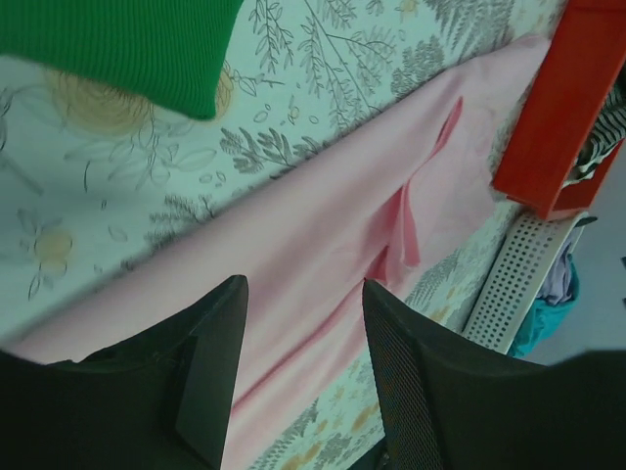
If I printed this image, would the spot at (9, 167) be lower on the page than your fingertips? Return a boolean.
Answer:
False
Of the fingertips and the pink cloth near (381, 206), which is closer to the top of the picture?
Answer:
The pink cloth near (381, 206)
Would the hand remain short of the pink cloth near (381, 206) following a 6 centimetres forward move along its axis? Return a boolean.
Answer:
True
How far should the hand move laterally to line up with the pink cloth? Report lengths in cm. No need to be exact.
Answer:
6 to the right
